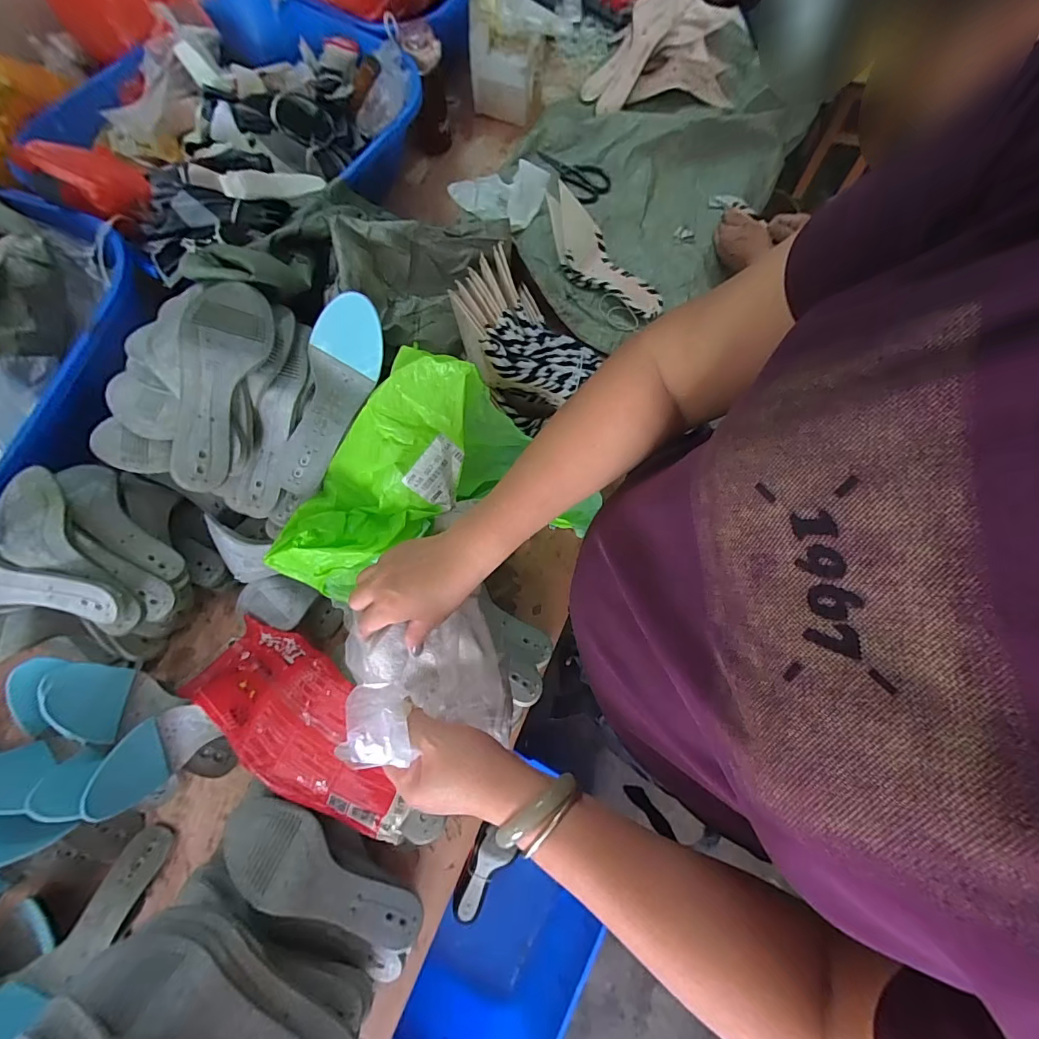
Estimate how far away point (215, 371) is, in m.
0.486
